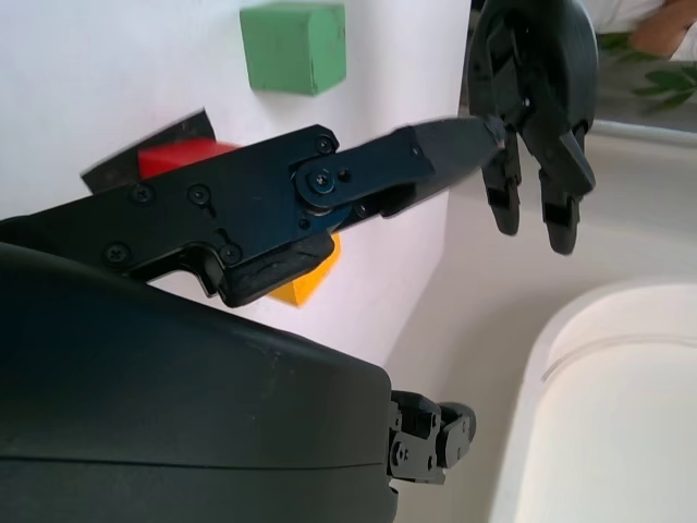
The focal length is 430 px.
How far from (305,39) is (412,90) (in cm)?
31.6

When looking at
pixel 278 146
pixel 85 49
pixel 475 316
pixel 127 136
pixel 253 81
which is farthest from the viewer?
pixel 475 316

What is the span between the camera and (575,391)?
3.283 feet

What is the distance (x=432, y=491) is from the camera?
893 mm

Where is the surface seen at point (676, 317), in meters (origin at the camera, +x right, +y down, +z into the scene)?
(0.767, 0.132, 1.016)

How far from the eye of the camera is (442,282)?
1.20m

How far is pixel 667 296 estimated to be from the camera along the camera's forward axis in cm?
98.6

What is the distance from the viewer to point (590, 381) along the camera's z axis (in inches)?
39.72

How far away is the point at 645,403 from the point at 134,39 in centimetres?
114.3

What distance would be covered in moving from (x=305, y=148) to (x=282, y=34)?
7.38 inches

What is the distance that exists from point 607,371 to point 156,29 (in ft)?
3.73

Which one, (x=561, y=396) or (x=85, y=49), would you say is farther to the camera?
(x=561, y=396)

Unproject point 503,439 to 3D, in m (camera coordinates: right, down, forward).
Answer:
(0.322, 0.389, 0.935)

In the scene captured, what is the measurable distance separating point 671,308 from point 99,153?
47.03 inches

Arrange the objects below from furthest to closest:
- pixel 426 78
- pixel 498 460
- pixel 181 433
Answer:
1. pixel 498 460
2. pixel 426 78
3. pixel 181 433

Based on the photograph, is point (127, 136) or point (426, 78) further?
point (426, 78)

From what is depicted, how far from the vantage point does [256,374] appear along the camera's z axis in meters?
0.07

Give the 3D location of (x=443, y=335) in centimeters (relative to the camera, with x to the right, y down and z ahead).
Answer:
(22.5, 18.8, 111.1)

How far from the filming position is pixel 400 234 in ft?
2.18

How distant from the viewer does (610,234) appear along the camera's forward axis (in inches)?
46.88

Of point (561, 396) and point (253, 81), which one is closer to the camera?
point (253, 81)

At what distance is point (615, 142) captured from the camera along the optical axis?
1.40 m

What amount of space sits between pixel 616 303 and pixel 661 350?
180mm
